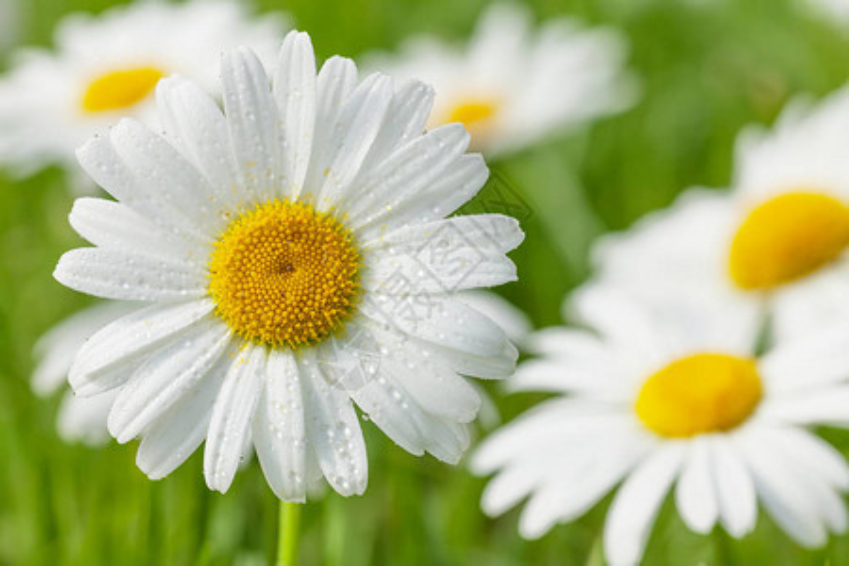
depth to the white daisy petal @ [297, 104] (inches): 8.0
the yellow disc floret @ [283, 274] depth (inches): 8.1
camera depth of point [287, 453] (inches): 7.8
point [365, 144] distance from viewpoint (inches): 8.0
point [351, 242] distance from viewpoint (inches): 8.2
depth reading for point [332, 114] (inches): 8.1
